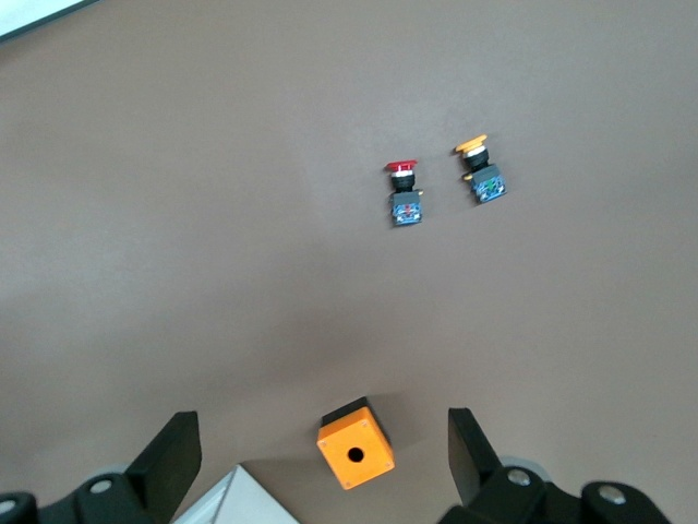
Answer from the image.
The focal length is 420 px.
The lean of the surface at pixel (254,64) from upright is 90 degrees.
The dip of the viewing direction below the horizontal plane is 81 degrees.
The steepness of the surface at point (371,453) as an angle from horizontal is 1 degree.
